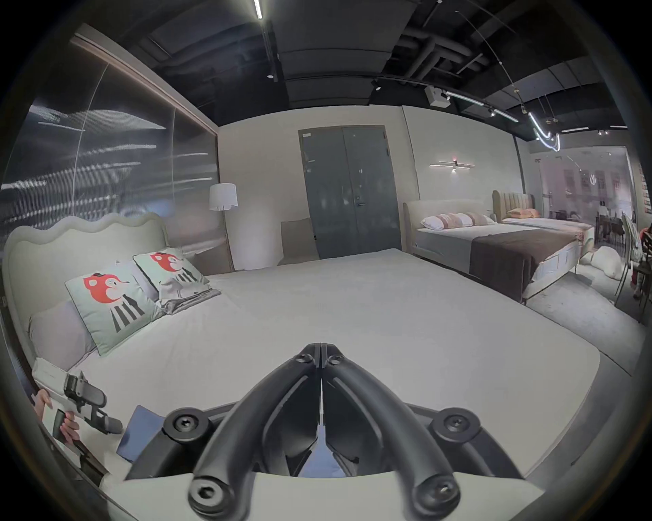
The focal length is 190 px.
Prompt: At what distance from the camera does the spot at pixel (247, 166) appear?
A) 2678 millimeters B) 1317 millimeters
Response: A)

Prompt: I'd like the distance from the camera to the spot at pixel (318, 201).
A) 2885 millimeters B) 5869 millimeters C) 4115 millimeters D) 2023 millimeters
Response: A)

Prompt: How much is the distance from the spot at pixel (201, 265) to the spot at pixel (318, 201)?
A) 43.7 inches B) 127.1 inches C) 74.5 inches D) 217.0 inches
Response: C)

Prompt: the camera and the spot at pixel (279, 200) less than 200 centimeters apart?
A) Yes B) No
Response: B)

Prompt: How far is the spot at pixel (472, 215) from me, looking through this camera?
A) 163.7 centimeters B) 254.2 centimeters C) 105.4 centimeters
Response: B)

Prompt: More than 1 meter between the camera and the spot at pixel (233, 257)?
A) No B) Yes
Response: B)

